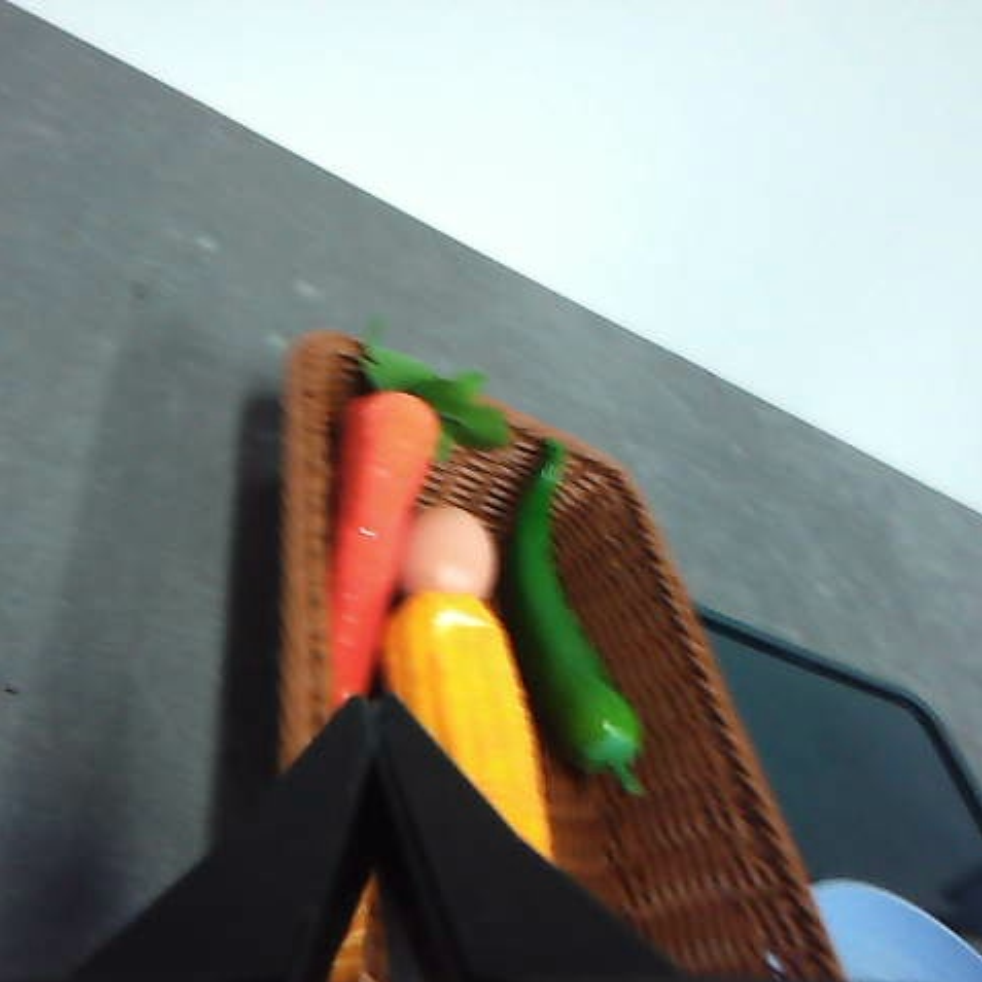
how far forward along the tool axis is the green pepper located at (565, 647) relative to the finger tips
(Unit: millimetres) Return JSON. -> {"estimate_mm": 240}
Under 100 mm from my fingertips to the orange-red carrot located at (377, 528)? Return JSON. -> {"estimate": false}
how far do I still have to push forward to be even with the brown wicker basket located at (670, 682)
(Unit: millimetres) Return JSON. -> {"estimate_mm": 234}
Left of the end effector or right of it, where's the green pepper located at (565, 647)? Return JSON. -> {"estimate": "right"}
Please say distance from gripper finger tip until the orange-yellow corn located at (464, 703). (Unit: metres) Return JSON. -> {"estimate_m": 0.19}
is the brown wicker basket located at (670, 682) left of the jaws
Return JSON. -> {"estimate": false}
